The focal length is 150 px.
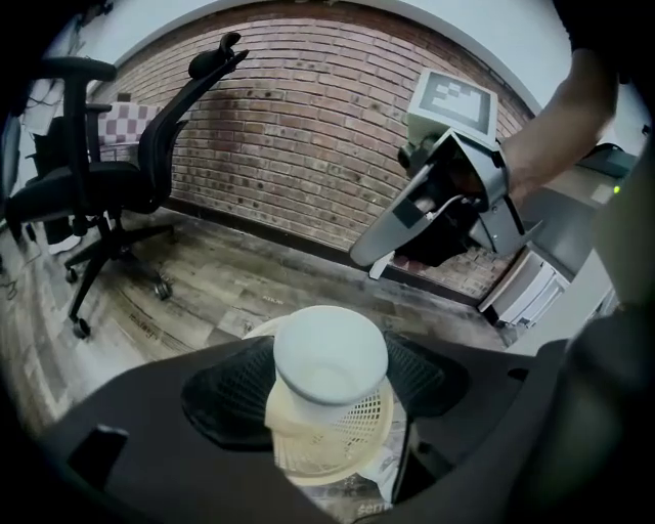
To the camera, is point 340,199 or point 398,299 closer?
point 340,199

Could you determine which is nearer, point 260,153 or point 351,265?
point 260,153

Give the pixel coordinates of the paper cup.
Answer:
(331, 353)

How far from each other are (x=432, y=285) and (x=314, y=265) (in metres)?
0.814

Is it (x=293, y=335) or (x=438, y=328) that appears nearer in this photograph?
(x=293, y=335)

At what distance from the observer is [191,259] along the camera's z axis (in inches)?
22.95

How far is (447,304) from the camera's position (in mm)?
946

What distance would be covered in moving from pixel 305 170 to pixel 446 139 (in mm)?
742

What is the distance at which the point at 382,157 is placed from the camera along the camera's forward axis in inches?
24.56

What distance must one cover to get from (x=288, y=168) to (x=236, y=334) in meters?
0.747

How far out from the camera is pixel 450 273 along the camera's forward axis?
2.976ft

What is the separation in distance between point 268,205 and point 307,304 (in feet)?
1.884

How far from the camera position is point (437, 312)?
83.5cm

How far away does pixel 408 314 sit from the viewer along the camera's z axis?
0.750 meters

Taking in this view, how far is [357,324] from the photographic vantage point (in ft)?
0.305

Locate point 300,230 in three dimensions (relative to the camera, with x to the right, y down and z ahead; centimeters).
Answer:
(-17.5, -15.6, 86.3)

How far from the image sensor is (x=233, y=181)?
736 mm

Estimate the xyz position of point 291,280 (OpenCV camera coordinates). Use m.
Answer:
(-0.186, 0.107, 0.701)
